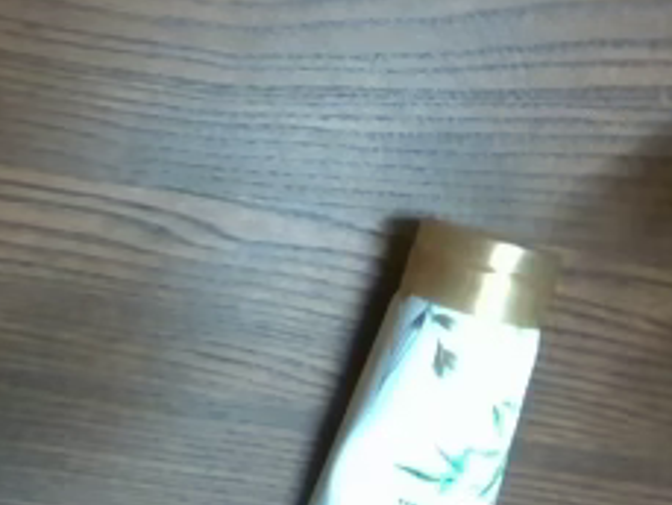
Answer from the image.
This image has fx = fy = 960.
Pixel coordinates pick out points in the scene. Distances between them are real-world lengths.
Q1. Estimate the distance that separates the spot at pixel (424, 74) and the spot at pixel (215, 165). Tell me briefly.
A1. 3.2 inches or so.

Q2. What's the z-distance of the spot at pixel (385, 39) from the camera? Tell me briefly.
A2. The camera is 13.8 inches from the spot at pixel (385, 39).

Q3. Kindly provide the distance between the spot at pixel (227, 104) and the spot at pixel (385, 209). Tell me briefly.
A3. 2.7 inches

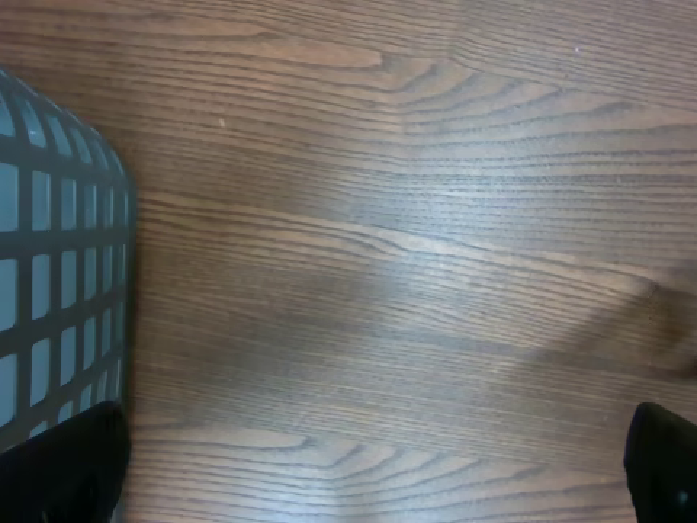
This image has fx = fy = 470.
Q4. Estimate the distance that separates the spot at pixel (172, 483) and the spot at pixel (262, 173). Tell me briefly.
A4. 9.3 inches or so.

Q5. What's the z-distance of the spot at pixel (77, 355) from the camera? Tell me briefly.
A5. The camera is 9.6 inches from the spot at pixel (77, 355).

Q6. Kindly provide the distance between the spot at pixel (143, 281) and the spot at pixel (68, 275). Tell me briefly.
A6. 4.5 inches

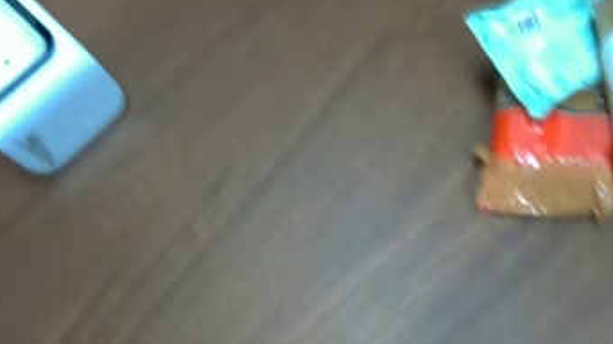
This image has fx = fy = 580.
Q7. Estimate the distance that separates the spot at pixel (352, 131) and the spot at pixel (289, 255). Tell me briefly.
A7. 4.1 inches or so.

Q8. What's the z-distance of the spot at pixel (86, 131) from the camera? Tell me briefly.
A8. The camera is 18.1 inches from the spot at pixel (86, 131).

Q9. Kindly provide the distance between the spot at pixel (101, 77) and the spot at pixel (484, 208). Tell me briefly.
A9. 11.2 inches

